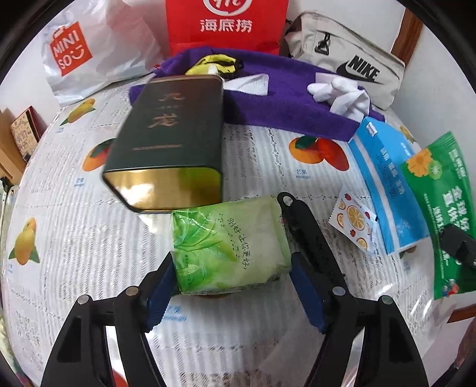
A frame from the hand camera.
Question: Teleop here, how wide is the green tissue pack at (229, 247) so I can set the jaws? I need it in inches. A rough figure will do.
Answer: 3 inches

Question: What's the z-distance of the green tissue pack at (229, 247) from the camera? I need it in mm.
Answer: 106 millimetres

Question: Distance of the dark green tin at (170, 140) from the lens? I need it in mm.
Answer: 99 millimetres

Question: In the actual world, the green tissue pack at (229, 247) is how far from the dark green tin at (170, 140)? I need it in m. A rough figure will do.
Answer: 0.07 metres

